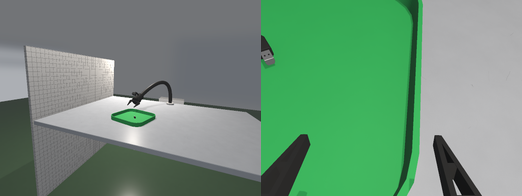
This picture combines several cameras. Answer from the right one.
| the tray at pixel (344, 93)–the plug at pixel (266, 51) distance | 8.1 cm. |
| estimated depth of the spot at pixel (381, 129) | 17.1 cm. |
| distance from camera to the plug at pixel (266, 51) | 18.6 cm. |
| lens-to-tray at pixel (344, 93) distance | 18.5 cm. |
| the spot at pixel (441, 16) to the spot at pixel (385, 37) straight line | 10.2 cm. |
